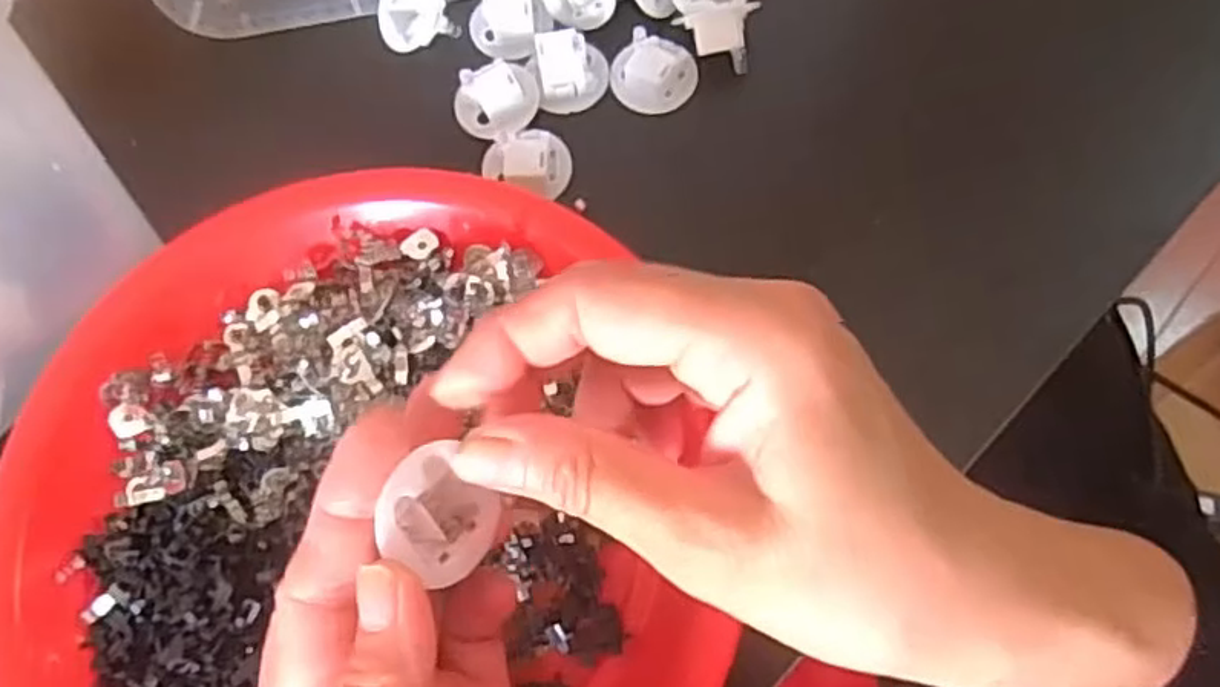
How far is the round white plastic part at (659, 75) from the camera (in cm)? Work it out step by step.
Edge pixels: (614, 57), (692, 96)
Real size ≈ 3.3 cm
Apparent size = sqrt((692 - 614)^2 + (96 - 57)^2) = 87 px
Focal length ≈ 920 px
Distance = focal length * real size / apparent size = 920 * 3.3 / 87 = 34.9 cm
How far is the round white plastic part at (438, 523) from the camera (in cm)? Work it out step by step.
Edge pixels: (459, 443), (373, 530)
Real size ≈ 2.8 cm
Apparent size = sqrt((459 - 373)^2 + (530 - 443)^2) = 122 px
Distance = focal length * real size / apparent size = 920 * 2.8 / 122 = 21.1 cm
